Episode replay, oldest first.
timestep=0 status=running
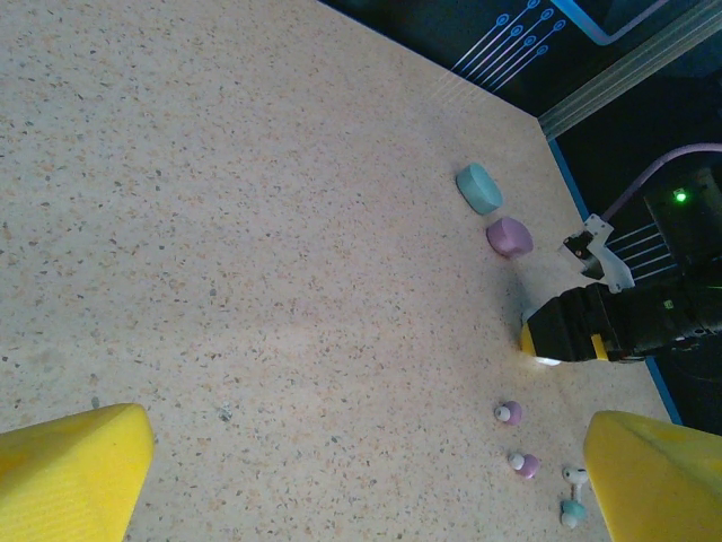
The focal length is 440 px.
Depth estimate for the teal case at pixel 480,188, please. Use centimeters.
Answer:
48.6
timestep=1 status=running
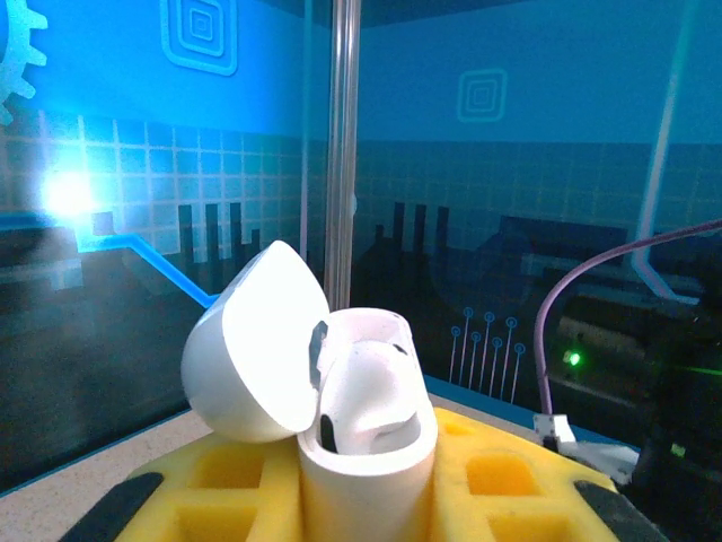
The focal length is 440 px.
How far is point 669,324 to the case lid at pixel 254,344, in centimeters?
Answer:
28.3
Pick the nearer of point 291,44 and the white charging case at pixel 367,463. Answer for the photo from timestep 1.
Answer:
white charging case at pixel 367,463
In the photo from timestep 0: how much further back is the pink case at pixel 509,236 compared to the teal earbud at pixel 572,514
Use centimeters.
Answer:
10.6
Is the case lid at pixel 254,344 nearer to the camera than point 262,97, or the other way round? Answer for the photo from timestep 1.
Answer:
case lid at pixel 254,344
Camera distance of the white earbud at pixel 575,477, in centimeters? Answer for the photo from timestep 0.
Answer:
40.6
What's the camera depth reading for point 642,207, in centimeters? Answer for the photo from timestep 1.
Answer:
56.5
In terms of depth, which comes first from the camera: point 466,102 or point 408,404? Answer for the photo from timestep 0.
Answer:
point 408,404
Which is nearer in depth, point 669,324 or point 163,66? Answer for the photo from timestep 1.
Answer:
point 669,324
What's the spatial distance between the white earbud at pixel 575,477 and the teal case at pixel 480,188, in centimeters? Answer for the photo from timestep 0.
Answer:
30.3
